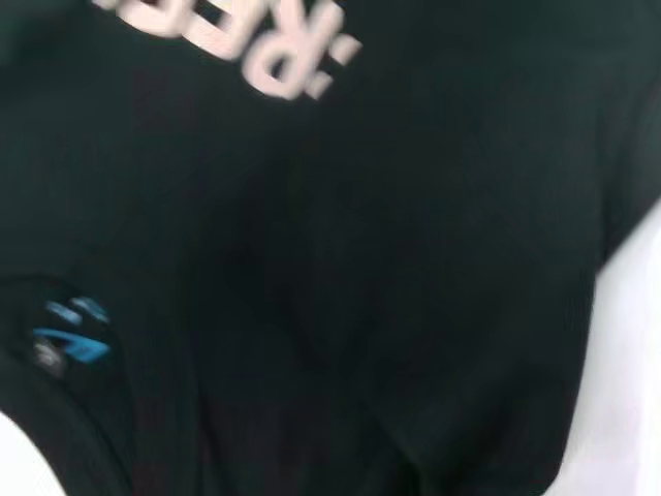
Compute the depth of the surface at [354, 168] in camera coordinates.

The depth is 26.1 centimetres.

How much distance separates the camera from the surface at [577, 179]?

Close to 23.2 centimetres.

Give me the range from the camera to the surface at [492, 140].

The depth is 24.5 centimetres.

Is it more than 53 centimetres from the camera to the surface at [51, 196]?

No

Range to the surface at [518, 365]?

Roughly 22.1 centimetres from the viewpoint.

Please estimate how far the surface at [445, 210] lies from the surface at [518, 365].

Approximately 6.4 centimetres.

